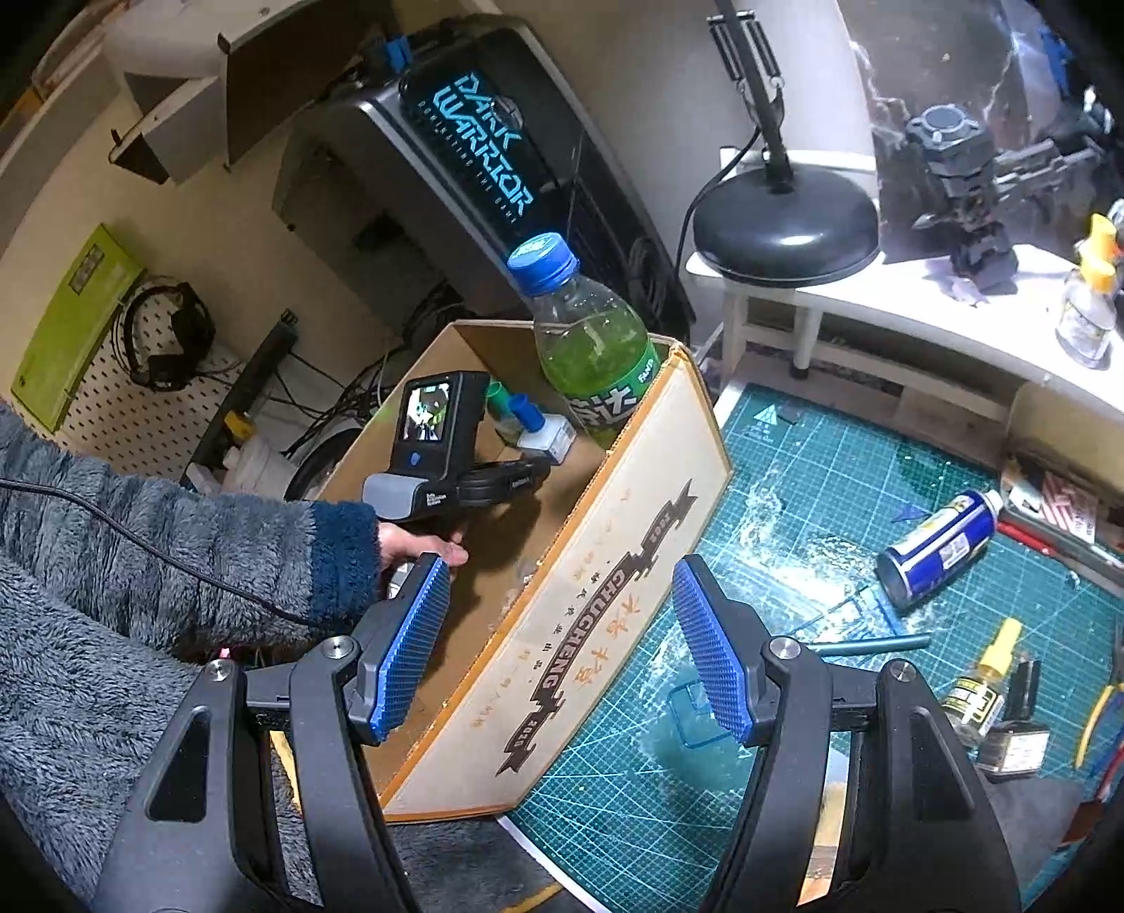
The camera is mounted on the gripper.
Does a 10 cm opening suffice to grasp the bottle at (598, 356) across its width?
yep
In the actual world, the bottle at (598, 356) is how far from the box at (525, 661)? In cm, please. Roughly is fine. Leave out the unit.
17
